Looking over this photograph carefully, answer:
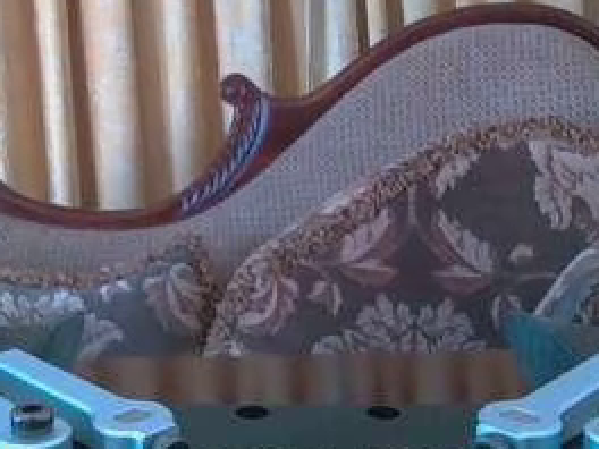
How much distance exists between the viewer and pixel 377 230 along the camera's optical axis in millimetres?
1525

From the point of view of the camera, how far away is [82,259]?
172.2cm

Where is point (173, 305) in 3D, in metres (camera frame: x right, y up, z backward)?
(-0.224, -0.140, -1.591)

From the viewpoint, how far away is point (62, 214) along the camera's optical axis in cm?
183.3

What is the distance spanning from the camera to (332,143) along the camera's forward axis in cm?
174.3

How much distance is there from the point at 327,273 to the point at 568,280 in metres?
0.386

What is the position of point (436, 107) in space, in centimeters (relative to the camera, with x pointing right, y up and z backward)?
(26.0, 22.4, -169.1)

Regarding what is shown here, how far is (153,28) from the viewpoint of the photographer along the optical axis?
2.281m

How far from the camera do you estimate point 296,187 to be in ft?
5.734

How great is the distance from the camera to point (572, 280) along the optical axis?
1.365 metres

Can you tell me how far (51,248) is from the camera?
1767 mm

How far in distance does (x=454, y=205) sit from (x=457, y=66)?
0.341 metres

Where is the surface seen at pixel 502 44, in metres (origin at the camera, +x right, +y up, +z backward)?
(0.391, 0.349, -1.704)

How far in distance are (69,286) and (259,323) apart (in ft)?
1.222

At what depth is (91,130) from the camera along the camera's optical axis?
234.6cm
